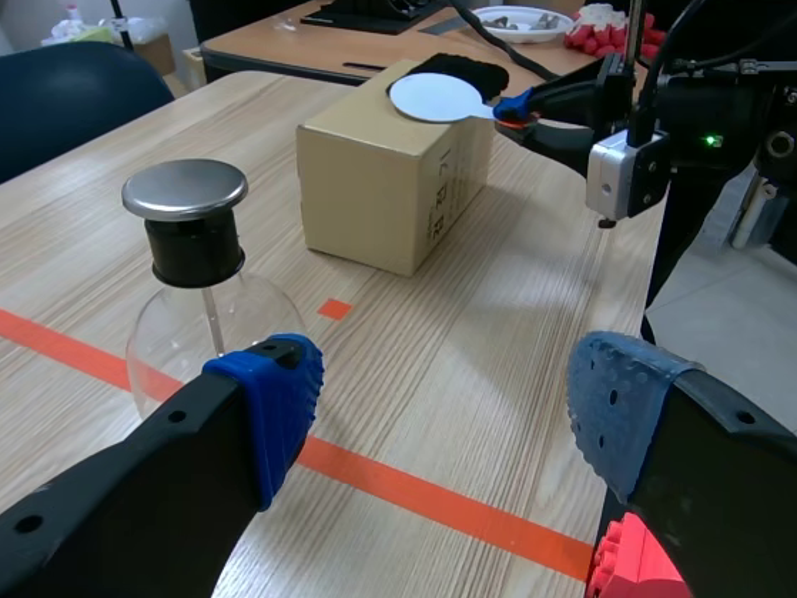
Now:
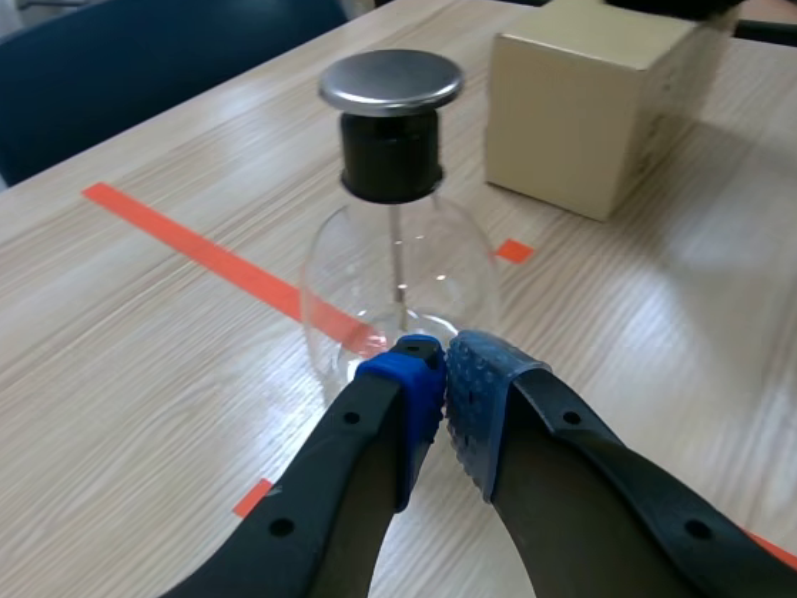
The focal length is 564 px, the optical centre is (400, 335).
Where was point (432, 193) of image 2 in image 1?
[237, 273]
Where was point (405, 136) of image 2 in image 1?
[205, 231]
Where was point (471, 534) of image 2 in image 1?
[305, 562]
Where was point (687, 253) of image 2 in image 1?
[477, 298]
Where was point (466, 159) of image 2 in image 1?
[291, 228]
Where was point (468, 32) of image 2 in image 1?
[289, 110]
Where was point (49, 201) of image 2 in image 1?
out of view
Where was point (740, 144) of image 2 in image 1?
[517, 204]
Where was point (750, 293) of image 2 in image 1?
[526, 326]
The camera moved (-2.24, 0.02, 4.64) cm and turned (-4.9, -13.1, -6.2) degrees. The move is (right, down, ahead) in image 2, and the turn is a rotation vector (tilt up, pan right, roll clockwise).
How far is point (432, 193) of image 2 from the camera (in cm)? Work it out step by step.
Match in image 1: (237, 273)
Lens distortion: small
Corrected for the turn = (237, 273) rotated by (4.9, 13.1, 6.2) degrees = (379, 217)
Shift in x = 379 − 432 = -53 px
Pixels from centre = 379 − 400 = -21 px
Depth = (focal length × move right − pixels from centre × move ahead) / shift = (564 × (-2.24) − (-21) × 4.64) / (-53) = (-1263.36 − (-97.44)) / (-53) = -1165.92 / (-53) = 22.0 cm
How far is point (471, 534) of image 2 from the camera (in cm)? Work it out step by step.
Match in image 1: (305, 562)
Lens distortion: small
Corrected for the turn = (305, 562) rotated by (4.9, 13.1, 6.2) degrees = (415, 500)
Shift in x = 415 − 471 = -56 px
Pixels from centre = 415 − 400 = 15 px
Depth = (focal length × move right − pixels from centre × move ahead) / shift = (564 × (-2.24) − 15 × 4.64) / (-56) = (-1263.36 − 69.6) / (-56) = -1332.96 / (-56) = 23.8 cm
